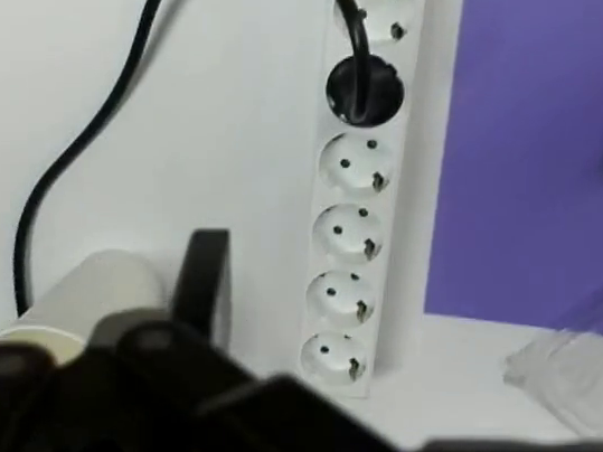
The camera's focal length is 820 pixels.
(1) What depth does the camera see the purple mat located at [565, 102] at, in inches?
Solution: 17.4 inches
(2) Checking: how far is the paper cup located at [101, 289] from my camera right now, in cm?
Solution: 47.9 centimetres
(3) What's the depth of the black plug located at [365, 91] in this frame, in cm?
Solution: 40.5 centimetres
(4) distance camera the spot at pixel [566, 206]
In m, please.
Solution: 0.471 metres
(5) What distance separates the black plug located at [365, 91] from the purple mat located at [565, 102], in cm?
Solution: 11.8 centimetres
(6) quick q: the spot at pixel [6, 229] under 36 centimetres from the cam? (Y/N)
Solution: N
